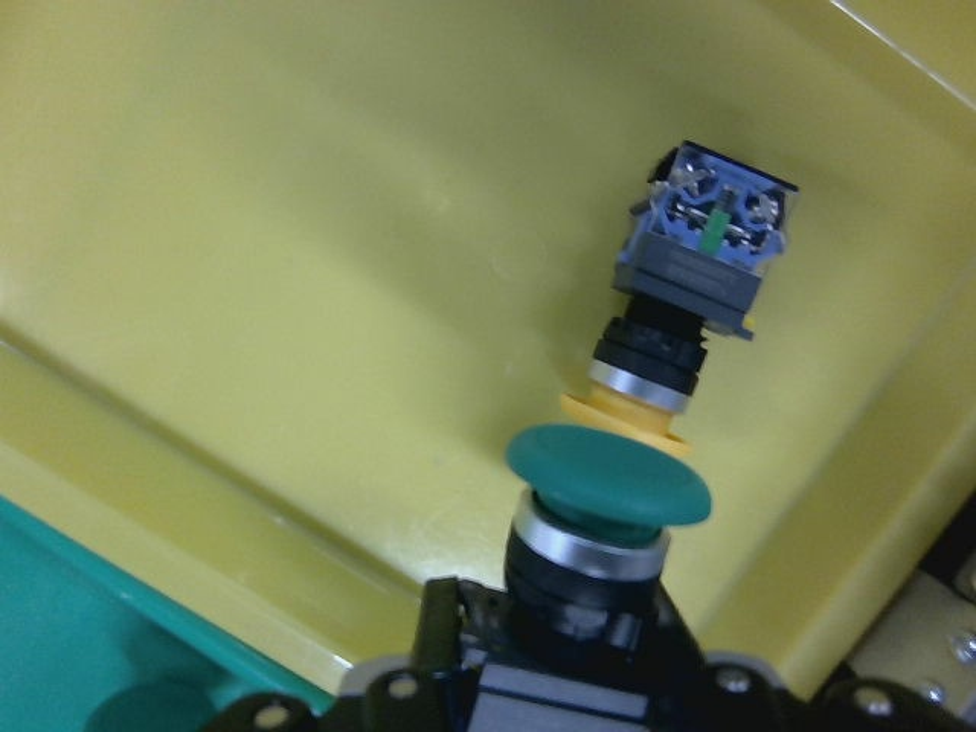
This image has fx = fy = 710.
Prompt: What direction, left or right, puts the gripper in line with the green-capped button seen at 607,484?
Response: Right

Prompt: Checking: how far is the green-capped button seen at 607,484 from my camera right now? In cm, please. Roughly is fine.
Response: 14 cm

